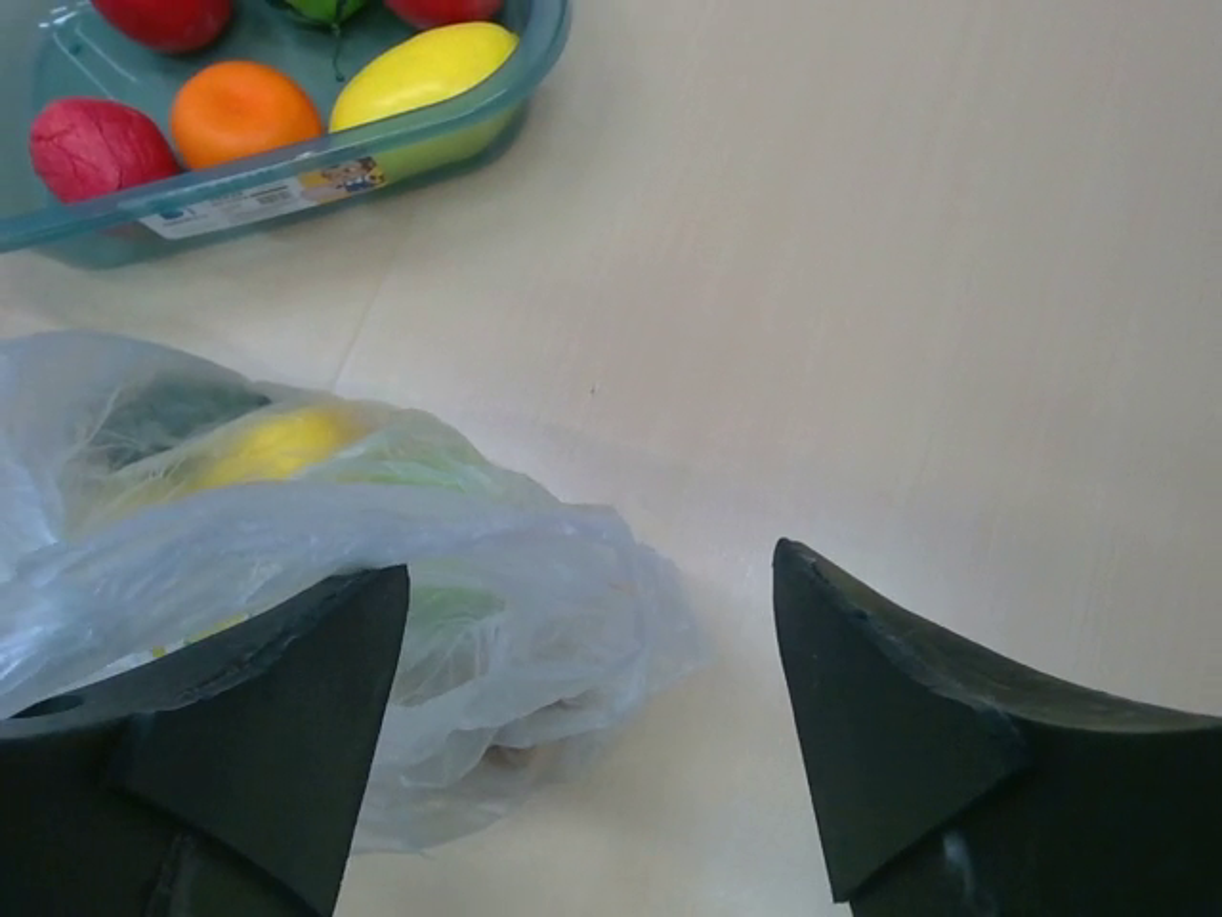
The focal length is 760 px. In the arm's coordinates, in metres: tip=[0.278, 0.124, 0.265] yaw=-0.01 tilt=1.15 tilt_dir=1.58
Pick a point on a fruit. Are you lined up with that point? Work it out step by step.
Fruit: at (239, 109)
Spot straight below the gripper: (628, 630)
Offset right in the image ~ -0.196 m
Offset up in the image ~ 0.261 m
Image right, in the arm's axes = (cos(yaw), sin(yaw)) = (cos(-0.01), sin(-0.01)) = (1.000, -0.010)
Image up, in the arm's axes = (-sin(yaw), cos(yaw)) = (0.010, 1.000)
Move = offset right * image right + offset up * image up = -0.196 * (1.000, -0.010) + 0.261 * (0.010, 1.000) = (-0.193, 0.263) m
New position = tip + move = (0.278, 0.124) + (-0.193, 0.263) = (0.085, 0.387) m
Length of the move = sqrt((-0.193)**2 + 0.263**2) = 0.326 m
Lined up (within 0.02 m)? 0.326 >= 0.02, so no
